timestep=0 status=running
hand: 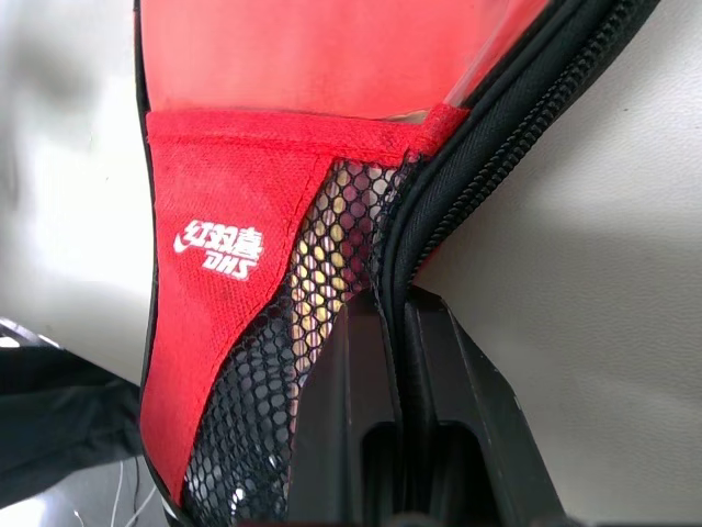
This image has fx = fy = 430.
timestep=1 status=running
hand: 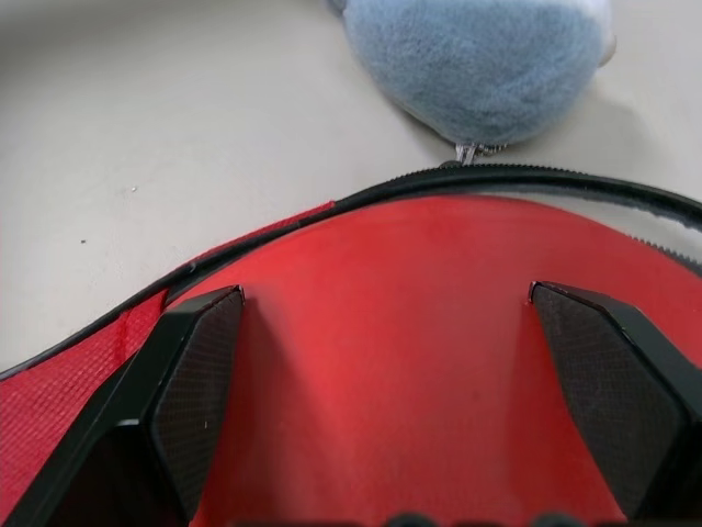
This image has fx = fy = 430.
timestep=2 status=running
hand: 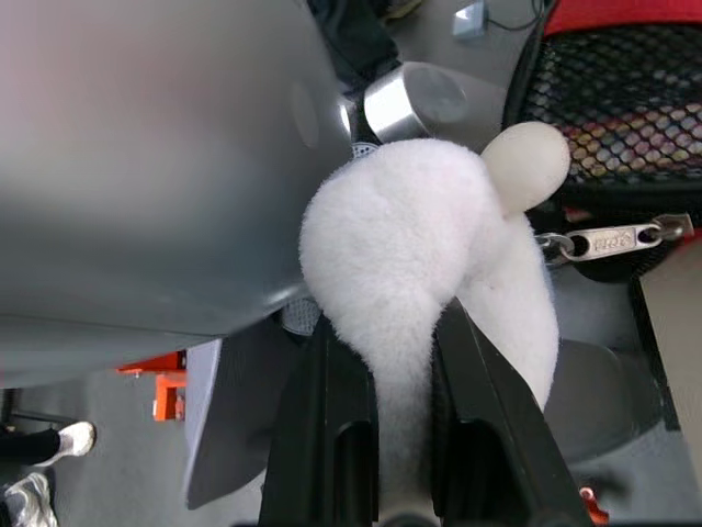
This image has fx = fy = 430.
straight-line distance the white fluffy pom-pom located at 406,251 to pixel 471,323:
1.6 centimetres
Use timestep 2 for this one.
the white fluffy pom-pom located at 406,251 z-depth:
7.1 centimetres
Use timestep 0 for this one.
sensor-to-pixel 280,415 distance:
10.8 centimetres
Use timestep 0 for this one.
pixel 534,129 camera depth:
7.6 centimetres
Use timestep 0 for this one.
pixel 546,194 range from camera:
9.7 centimetres
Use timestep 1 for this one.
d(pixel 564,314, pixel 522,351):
1.4 centimetres
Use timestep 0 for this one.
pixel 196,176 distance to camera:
13.3 centimetres
